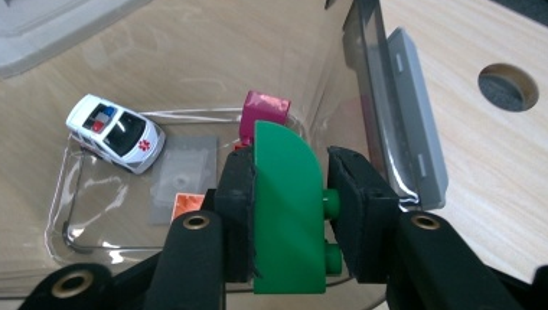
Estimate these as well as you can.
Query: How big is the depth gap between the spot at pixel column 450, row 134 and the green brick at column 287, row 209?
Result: 17.0cm.
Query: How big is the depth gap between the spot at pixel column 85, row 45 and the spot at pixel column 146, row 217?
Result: 5.9cm.
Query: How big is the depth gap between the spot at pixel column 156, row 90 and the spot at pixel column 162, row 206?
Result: 3.9cm.
